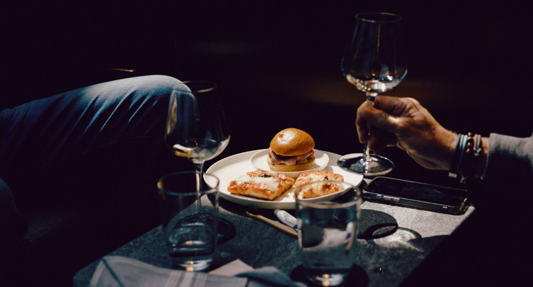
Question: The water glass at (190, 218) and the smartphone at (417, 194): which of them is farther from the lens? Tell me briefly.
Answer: The smartphone is further away.

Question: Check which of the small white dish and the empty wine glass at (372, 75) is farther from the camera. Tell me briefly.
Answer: The small white dish is the farther one.

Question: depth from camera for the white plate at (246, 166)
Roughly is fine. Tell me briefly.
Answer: 99 centimeters.

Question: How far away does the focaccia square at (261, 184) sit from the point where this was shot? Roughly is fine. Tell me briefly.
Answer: Close to 85 centimeters.

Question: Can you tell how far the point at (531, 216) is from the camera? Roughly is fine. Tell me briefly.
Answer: 89 centimeters or so.

